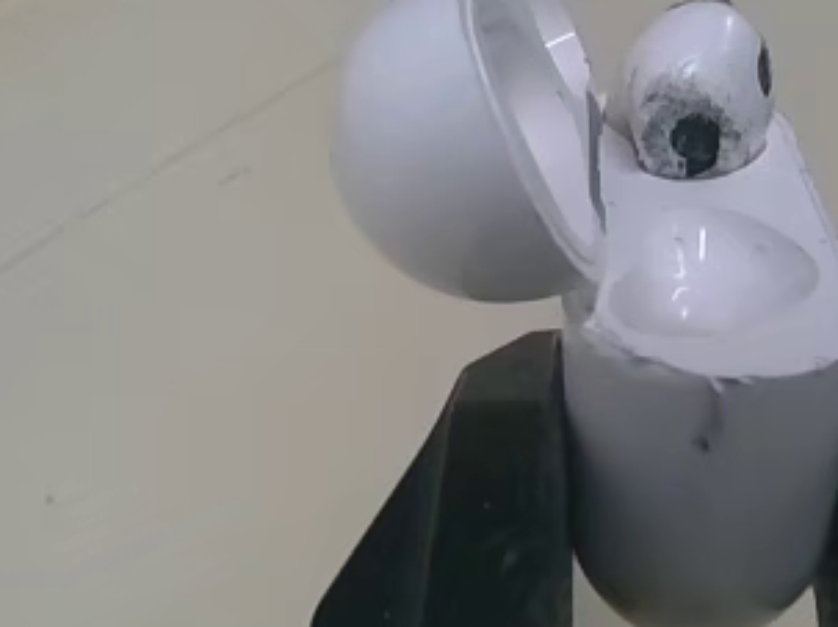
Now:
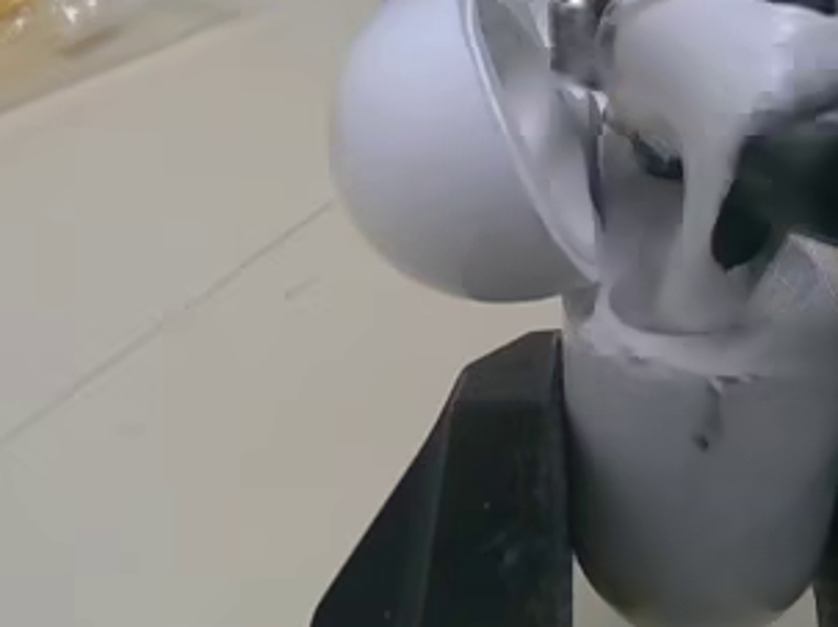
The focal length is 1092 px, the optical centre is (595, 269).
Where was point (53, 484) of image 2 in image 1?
out of view
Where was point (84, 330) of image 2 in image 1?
[15, 222]
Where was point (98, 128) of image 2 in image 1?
[40, 34]
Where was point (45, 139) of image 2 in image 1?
out of view
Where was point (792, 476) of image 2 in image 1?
on the gripper
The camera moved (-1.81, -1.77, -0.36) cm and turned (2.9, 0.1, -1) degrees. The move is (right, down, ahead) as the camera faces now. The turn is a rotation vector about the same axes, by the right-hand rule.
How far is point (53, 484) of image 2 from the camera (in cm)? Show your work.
Match in image 1: out of view, so can't triangulate
Estimated depth ~ 25.2 cm
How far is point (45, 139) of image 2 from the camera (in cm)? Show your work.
Match in image 1: out of view, so can't triangulate
Estimated depth ~ 40.2 cm
